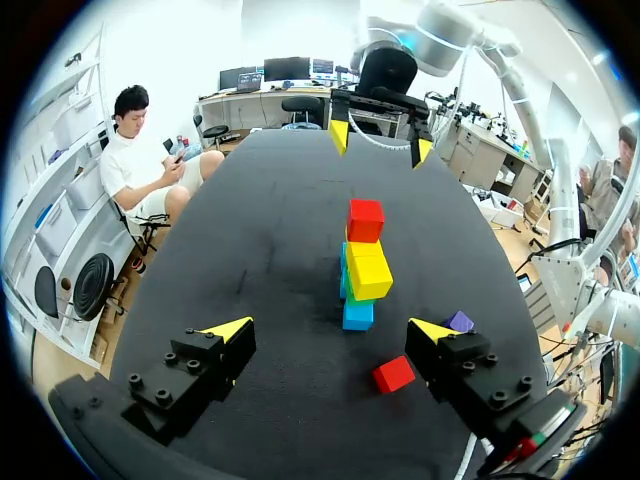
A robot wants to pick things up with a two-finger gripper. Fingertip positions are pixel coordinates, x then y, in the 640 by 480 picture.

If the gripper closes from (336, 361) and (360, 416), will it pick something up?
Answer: No

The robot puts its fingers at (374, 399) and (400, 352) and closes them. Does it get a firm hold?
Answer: Yes

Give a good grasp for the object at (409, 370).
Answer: [[378, 349], [400, 402]]

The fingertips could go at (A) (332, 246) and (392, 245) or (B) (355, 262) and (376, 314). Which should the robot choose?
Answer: A

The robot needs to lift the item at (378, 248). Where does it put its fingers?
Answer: [[327, 246], [396, 249]]

